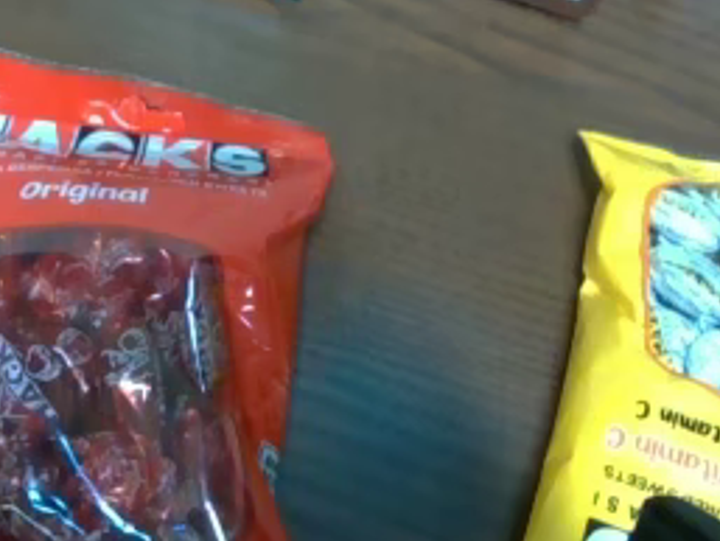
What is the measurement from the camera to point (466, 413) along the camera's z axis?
0.235 m

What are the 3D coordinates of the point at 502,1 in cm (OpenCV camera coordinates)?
(4.9, -9.5, 33.1)

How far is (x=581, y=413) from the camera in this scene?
22.4 centimetres

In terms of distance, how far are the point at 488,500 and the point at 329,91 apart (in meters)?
0.130

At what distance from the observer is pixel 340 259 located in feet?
0.817

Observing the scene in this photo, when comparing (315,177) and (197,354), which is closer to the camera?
(197,354)

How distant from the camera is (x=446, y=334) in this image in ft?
0.806

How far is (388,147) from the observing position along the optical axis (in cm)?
27.7

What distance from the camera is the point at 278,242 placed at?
0.214 metres

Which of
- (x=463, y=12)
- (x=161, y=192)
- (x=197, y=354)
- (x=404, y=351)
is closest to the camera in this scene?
(x=197, y=354)

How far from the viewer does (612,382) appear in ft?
0.740

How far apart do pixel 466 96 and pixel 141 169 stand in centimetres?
12.2

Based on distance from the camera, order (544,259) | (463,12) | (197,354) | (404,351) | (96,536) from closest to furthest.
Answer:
(96,536)
(197,354)
(404,351)
(544,259)
(463,12)

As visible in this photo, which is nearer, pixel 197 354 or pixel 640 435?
pixel 197 354

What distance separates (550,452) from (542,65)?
144mm

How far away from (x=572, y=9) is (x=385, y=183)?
11.1cm

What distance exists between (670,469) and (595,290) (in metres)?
0.053

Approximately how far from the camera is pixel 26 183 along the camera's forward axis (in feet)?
0.661

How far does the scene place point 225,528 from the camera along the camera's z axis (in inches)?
6.73

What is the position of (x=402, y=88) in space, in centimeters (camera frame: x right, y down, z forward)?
(1.2, -5.8, 29.2)

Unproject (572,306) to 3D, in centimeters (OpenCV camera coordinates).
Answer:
(5.6, 0.9, 26.2)

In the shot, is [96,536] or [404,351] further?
[404,351]
